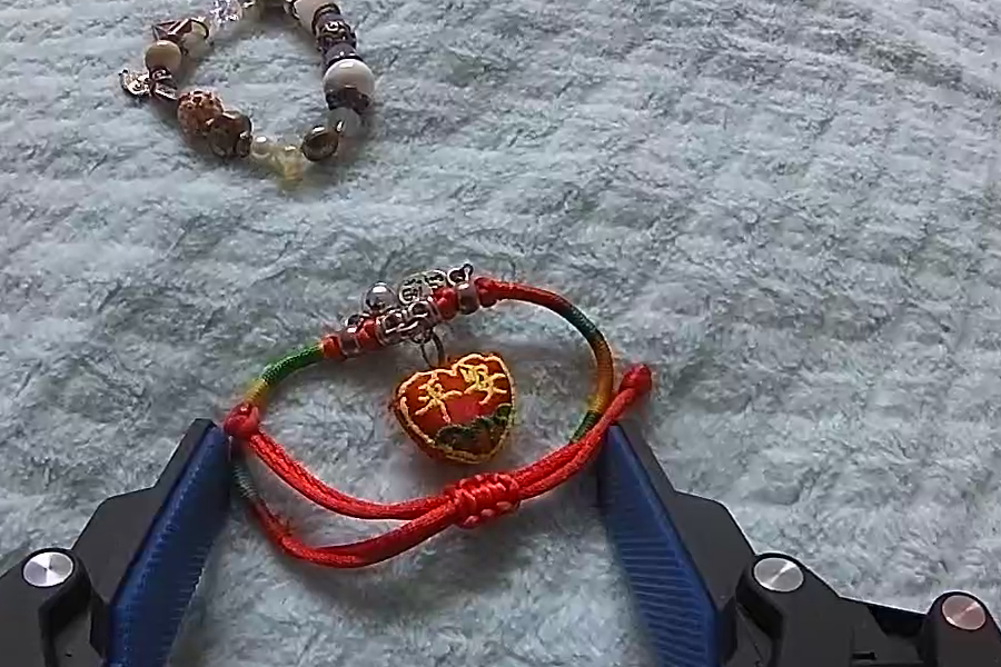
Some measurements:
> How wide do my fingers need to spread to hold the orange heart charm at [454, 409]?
The breadth of the orange heart charm at [454, 409] is about 2 cm.
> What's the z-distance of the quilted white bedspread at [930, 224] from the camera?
The quilted white bedspread at [930, 224] is at a depth of 14 cm.
